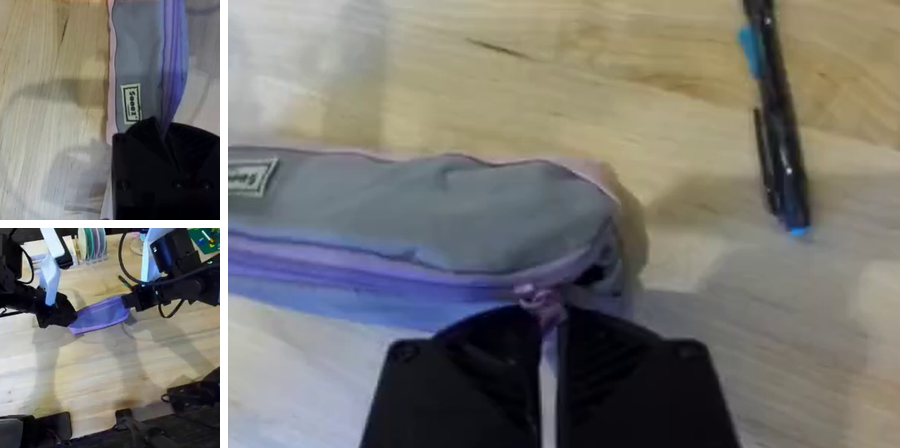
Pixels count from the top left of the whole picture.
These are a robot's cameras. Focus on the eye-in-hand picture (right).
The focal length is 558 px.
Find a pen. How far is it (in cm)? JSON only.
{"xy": [774, 113], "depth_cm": 23.7}
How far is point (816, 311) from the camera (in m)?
0.244
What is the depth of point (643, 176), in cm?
25.9
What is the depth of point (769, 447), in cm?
25.2
